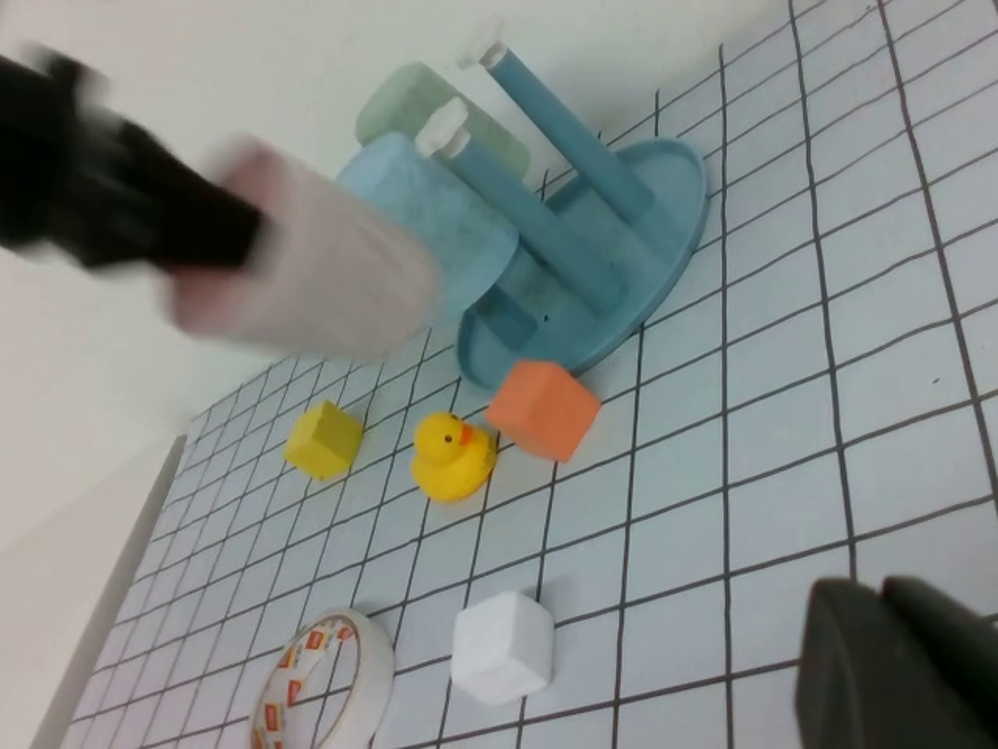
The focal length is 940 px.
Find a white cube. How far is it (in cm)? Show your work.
Pixel: (504, 635)
Edges: (502, 593), (502, 702)
Size in pixels = 702 - 593 = 109 px
Actual size ≈ 4.6 cm
Distance from the camera = focal length * actual size / size in pixels = 940 * 4.6 / 109 = 39.7 cm
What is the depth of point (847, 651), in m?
0.094
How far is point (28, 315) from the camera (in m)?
0.918
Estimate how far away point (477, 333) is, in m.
0.616
